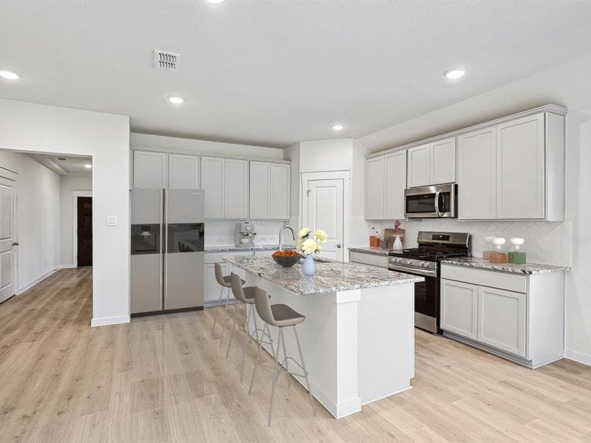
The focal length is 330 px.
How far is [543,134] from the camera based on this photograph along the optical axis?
3117 millimetres

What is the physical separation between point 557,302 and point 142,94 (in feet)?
15.1

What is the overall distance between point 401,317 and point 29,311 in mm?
5049

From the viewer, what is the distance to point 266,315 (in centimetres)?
225

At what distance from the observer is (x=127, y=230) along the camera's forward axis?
4134 mm

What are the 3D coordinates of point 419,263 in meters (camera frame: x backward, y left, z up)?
(-3.96, -1.46, -0.50)

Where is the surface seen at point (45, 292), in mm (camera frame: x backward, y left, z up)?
(-5689, 4443, -1264)

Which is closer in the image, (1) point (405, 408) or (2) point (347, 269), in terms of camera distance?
(1) point (405, 408)

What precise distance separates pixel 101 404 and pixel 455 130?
14.9 feet

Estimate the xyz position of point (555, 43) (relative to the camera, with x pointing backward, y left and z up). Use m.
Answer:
(-2.56, -1.95, 1.34)

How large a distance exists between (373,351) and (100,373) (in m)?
2.30

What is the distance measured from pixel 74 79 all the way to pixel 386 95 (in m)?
3.13

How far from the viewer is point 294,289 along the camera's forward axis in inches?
83.9

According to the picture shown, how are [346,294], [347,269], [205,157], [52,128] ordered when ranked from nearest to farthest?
[346,294] → [347,269] → [52,128] → [205,157]

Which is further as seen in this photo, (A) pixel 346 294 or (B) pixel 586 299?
(B) pixel 586 299

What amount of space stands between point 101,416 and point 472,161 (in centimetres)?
415

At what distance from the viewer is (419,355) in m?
3.28

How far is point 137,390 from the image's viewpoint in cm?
253

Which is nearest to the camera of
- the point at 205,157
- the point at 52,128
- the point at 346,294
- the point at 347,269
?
the point at 346,294

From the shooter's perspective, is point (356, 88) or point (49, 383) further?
point (356, 88)

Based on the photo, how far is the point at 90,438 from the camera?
1.96 m

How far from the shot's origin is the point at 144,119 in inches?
172

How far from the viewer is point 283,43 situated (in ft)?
8.22
